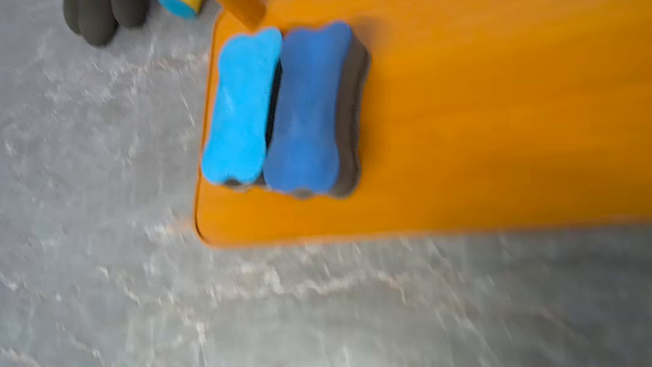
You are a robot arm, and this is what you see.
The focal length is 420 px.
1. Depth to the blue eraser @ (248, 58), please. In inches, please.
7.9 inches
2. How big is the blue eraser @ (248, 58) along its longest side (inches)?
2.7 inches
